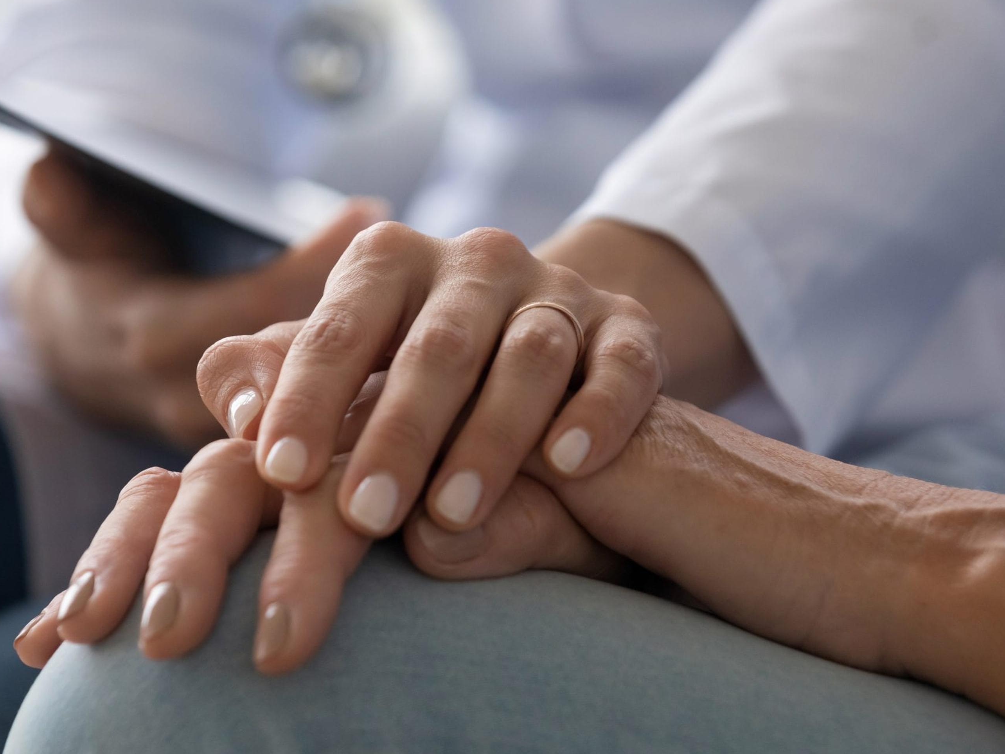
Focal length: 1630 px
What's the depth of the stethoscope chest piece at 333,53 in this frame? Report lengths in inches. Roughly 26.8 inches.
The stethoscope chest piece at 333,53: how wide? Report lengths in inches. Roughly 1.8 inches.
